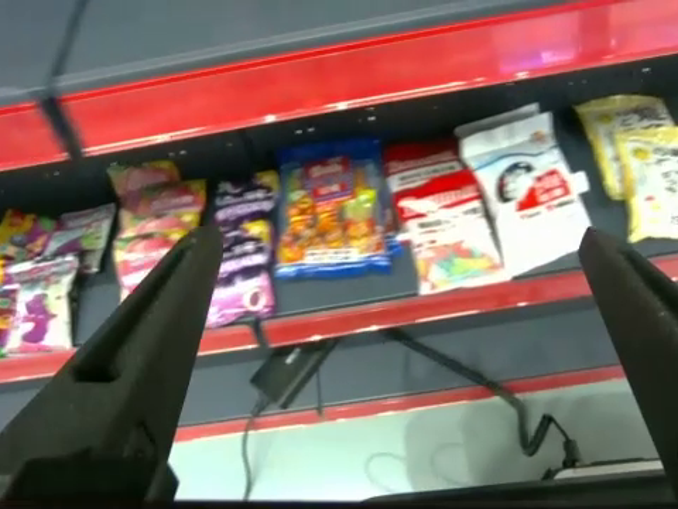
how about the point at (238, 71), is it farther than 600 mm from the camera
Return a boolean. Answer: false
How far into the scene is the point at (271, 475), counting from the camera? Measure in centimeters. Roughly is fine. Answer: approx. 101 cm
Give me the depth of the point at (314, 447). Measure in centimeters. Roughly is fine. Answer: approx. 102 cm
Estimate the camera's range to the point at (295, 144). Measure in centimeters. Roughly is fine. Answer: approx. 76 cm
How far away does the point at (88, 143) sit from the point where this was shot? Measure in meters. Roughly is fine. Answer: approx. 0.33 m
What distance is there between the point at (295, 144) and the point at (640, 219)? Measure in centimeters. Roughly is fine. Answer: approx. 52 cm
